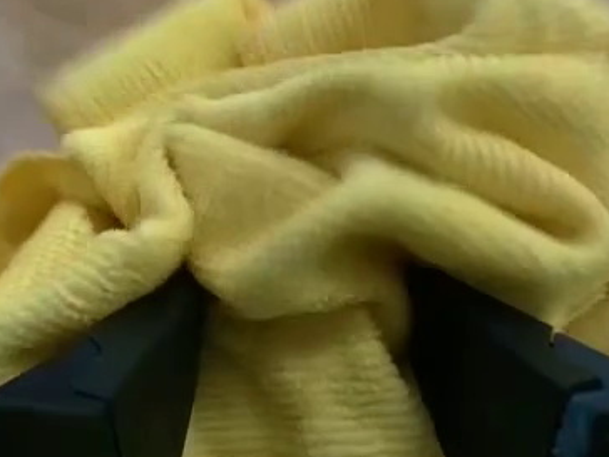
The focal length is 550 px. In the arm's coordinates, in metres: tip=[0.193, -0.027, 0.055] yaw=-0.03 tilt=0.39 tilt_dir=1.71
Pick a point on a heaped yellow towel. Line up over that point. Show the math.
Heaped yellow towel: pixel (348, 195)
Spot straight below the gripper: (309, 288)
Gap right in the picture ≈ 0.005 m
Gap up in the picture ≈ 0.018 m
Picture right, in the arm's axes = (cos(yaw), sin(yaw)) = (cos(-0.03), sin(-0.03)) = (1.000, -0.030)
Picture up, in the arm's axes = (-sin(yaw), cos(yaw)) = (0.030, 1.000)
Move = gap right × picture right + gap up × picture up = 0.005 × (1.000, -0.030) + 0.018 × (0.030, 1.000) = (0.006, 0.018) m
Goal = tip + move = (0.193, -0.027) + (0.006, 0.018) = (0.199, -0.009) m
Distance to move = √(0.006² + 0.018²) = 0.019 m
Lined up already (within 0.02 m)? 0.019 < 0.02, so yes
